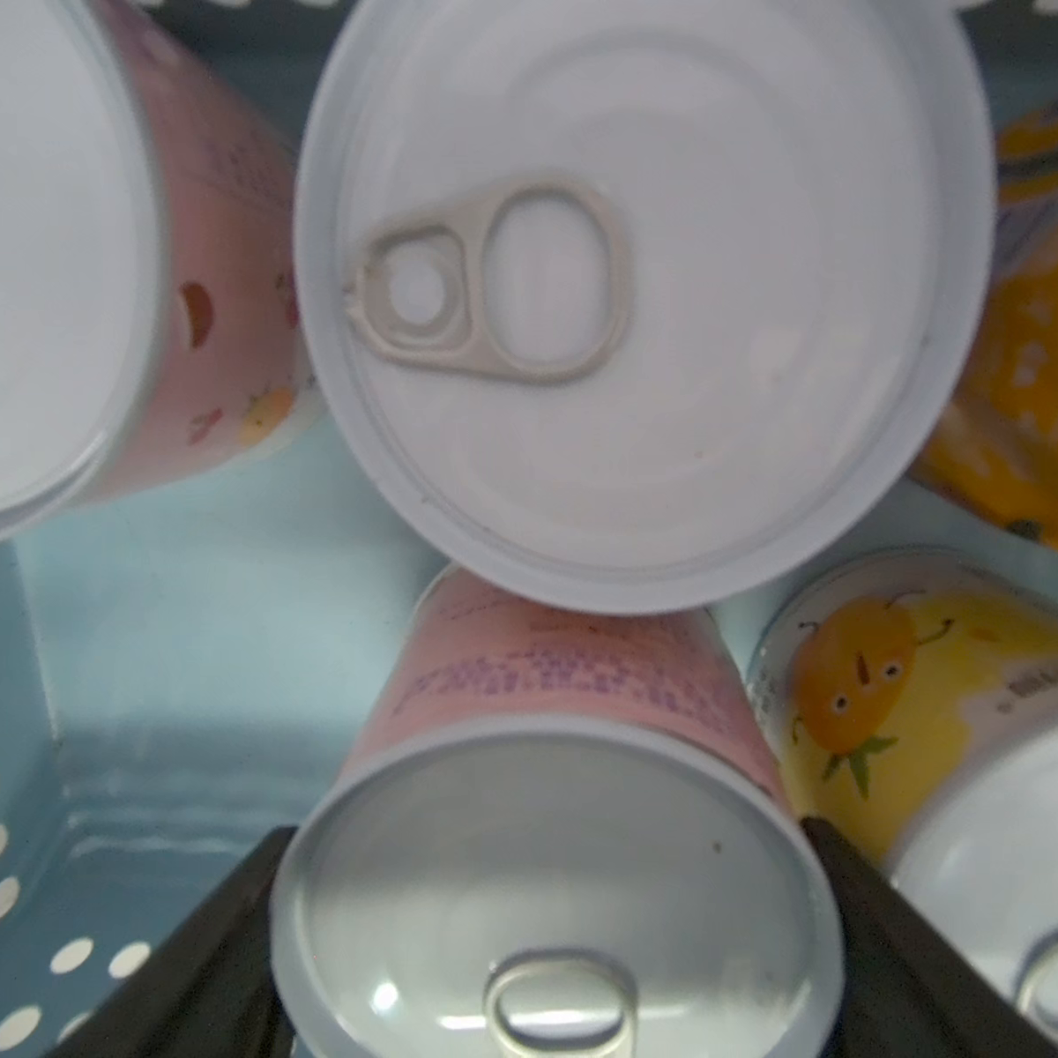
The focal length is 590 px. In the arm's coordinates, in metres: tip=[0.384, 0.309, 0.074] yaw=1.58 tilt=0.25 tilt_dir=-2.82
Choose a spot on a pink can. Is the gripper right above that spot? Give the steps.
Pink can: at (550, 881)
Where the gripper would land: (546, 855)
Offset right in the image ≈ 0.002 m
Offset up in the image ≈ 0.015 m (measured parallel to the ground, though from here the point appears below the landing spot)
Image right, in the arm's axes = (cos(yaw), sin(yaw)) = (cos(1.58), sin(1.58)) = (-0.009, 1.000)
Image up, in the arm's axes = (-sin(yaw), cos(yaw)) = (-1.000, -0.009)
Move = offset right * image right + offset up * image up = 0.002 * (-0.009, 1.000) + 0.015 * (-1.000, -0.009) = (-0.015, 0.002) m
Target = tip + move = (0.384, 0.309) + (-0.015, 0.002) = (0.369, 0.311) m
Length of the move = sqrt((-0.015)^2 + 0.002^2) = 0.015 m
Lined up (within 0.02 m)? 0.015 < 0.02, so yes
